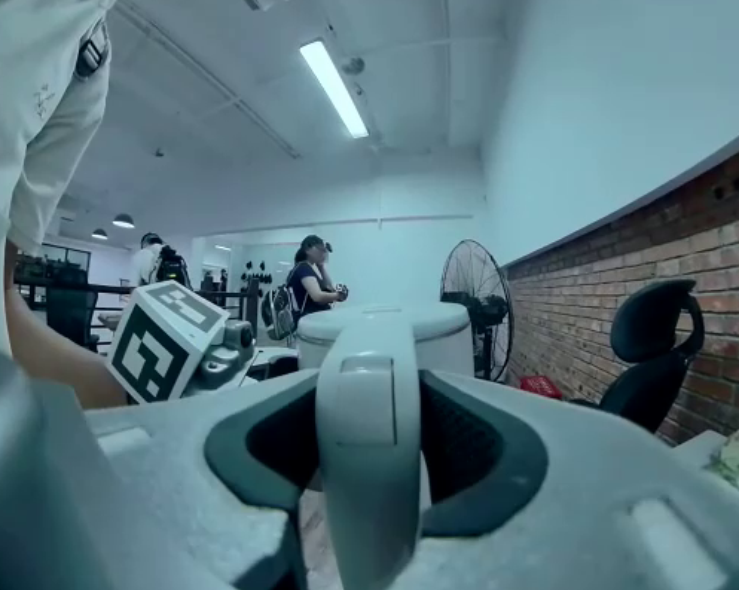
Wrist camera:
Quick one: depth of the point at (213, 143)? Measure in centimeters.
216.4 cm.

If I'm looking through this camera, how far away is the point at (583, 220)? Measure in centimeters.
62.2 cm.

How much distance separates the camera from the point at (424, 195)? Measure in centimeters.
261.0 cm.

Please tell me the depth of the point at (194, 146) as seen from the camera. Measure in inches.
86.6 in.

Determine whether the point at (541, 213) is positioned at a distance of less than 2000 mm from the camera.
Yes.

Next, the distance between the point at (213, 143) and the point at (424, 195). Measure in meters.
2.797 m.

